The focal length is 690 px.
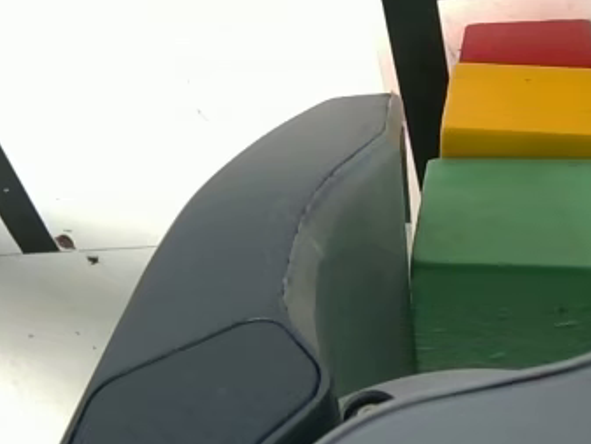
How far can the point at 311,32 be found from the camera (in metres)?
0.231

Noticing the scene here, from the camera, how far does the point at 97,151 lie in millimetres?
288

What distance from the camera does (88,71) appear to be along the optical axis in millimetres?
266

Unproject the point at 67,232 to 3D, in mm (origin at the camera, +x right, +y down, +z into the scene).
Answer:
(-99, 4, 320)

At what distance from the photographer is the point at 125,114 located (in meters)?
0.273

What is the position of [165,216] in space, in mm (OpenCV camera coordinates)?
(-53, -3, 299)

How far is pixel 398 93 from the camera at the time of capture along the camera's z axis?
0.774 ft

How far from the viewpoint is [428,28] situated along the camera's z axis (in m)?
0.219

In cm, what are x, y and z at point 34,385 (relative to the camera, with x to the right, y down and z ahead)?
(-13.8, 8.6, 39.8)

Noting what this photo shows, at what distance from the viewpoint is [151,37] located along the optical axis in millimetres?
249

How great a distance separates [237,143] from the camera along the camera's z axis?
26.7 cm

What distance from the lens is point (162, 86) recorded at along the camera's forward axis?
26.1 centimetres

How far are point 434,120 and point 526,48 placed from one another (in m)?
0.049

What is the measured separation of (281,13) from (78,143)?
10.7cm

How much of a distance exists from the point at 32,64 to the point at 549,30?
19.0cm
